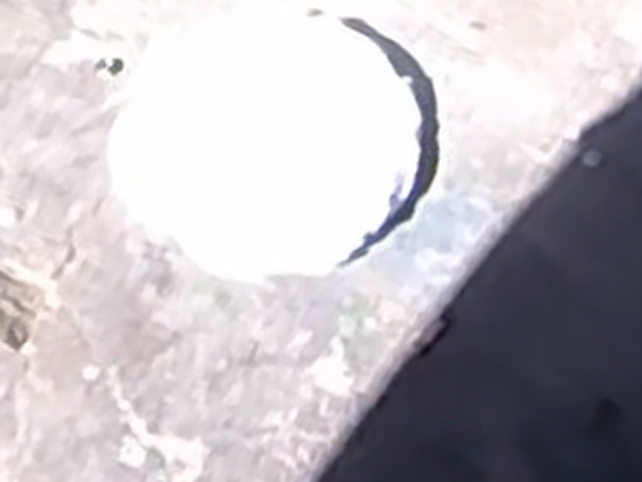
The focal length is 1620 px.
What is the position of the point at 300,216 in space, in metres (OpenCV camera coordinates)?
(-0.011, -0.013, 0.865)

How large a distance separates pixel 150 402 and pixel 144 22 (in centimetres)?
24.1

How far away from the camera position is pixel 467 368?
82.4cm

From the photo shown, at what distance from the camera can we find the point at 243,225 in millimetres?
867

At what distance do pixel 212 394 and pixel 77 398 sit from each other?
6.8 cm

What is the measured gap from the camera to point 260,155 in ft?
2.89

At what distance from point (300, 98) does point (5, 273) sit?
0.18 meters

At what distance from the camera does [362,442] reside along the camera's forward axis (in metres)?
0.81

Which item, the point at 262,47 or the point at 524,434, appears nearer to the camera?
the point at 524,434

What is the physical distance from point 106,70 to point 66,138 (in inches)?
2.03

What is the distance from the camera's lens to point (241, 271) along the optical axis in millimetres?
853

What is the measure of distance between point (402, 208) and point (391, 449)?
13.5 cm

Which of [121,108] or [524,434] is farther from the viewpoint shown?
[121,108]

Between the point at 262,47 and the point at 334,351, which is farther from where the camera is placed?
the point at 262,47

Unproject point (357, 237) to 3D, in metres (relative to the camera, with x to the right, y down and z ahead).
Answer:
(0.020, -0.002, 0.857)

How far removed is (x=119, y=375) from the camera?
82.9 cm

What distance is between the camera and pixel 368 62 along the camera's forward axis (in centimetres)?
89.1

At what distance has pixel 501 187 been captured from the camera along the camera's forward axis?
881 mm

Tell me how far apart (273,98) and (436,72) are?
0.09 m

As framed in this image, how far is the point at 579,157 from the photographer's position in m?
0.89

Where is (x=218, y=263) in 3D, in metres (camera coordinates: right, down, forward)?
(-0.054, 0.012, 0.857)
